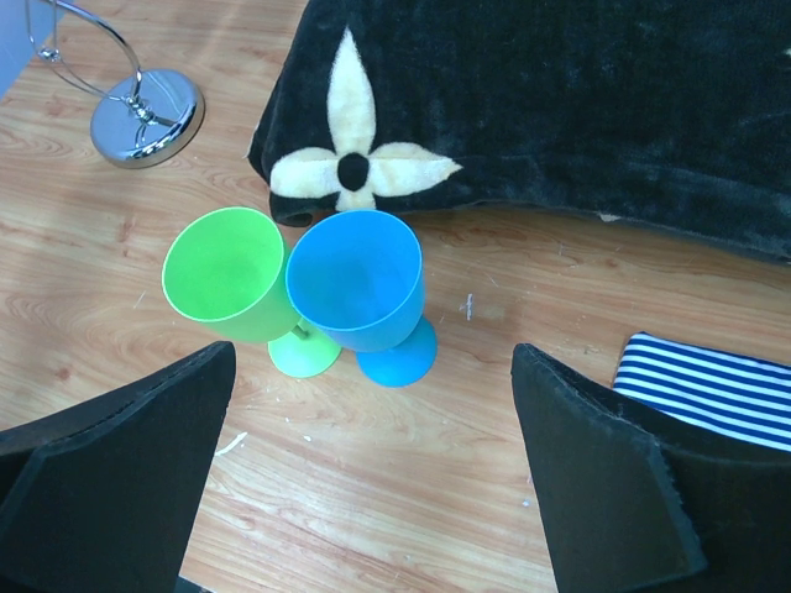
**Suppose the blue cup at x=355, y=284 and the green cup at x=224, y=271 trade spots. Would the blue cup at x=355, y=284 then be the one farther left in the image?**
yes

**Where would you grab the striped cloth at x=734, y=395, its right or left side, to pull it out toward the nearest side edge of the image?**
right

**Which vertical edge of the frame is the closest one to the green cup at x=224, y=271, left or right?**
left

